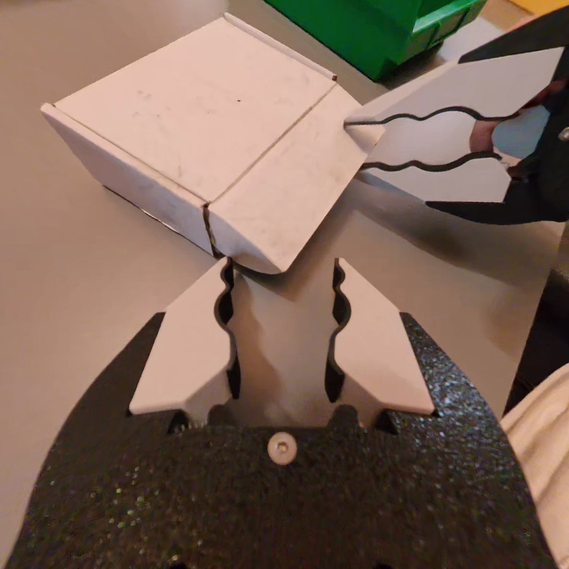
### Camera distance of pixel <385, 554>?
0.038 metres

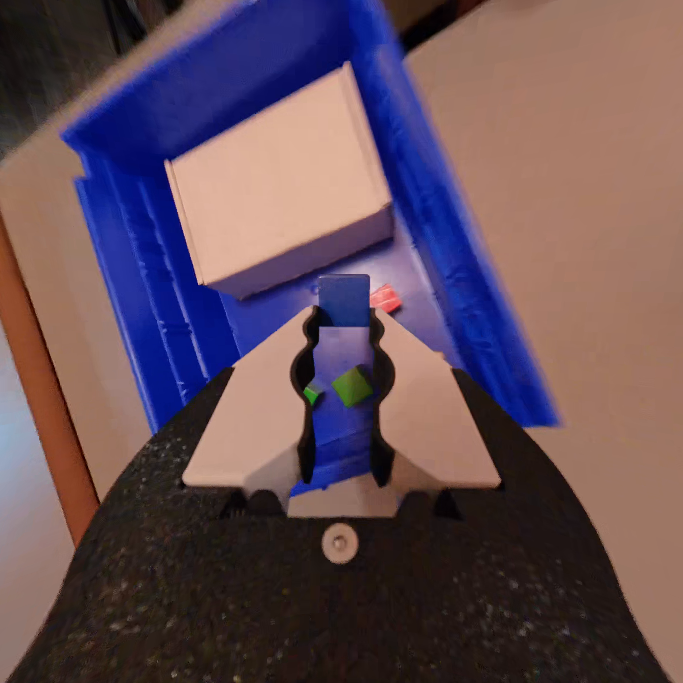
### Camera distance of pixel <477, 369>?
0.201 metres

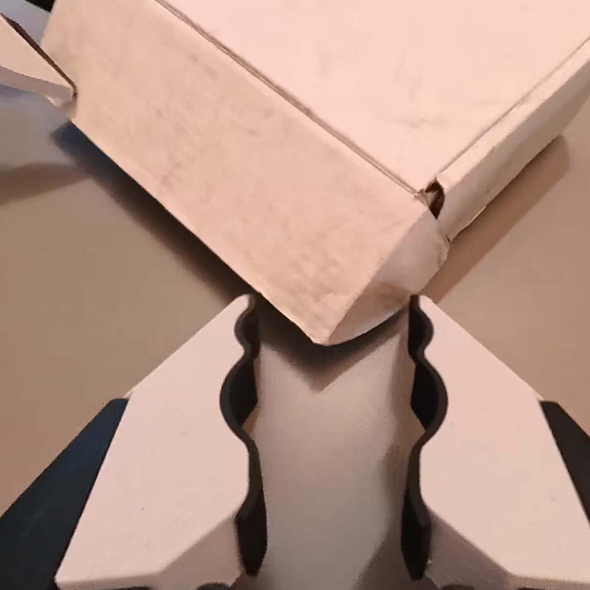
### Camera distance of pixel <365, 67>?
0.145 metres

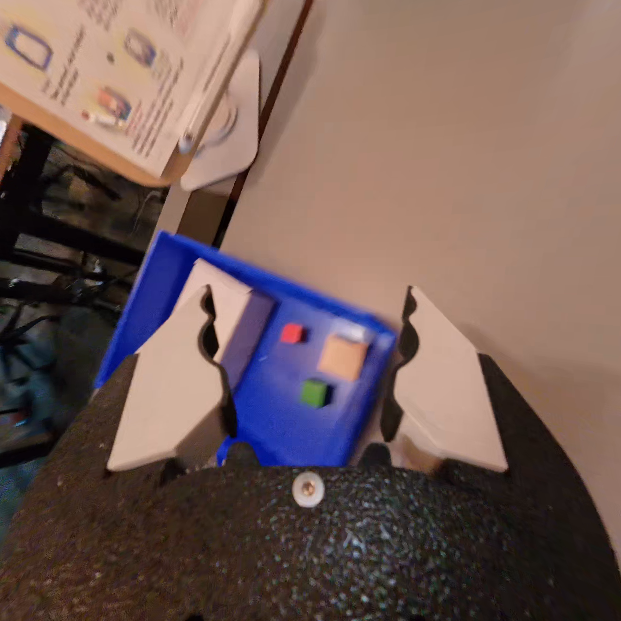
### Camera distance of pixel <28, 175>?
1.092 metres

